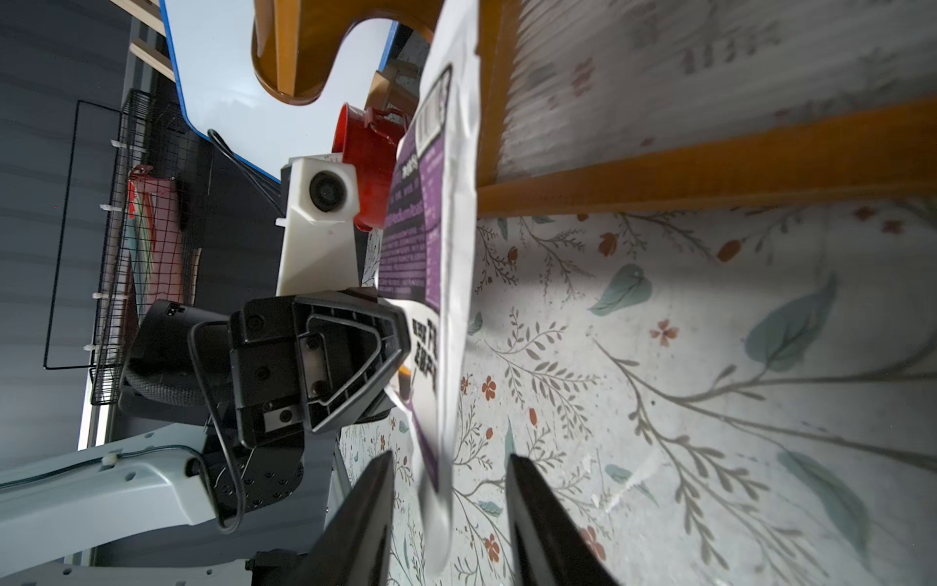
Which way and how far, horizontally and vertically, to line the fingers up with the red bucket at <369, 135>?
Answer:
left by 6.9cm, then up by 7.2cm
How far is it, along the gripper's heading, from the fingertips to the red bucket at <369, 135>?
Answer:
about 21.6cm
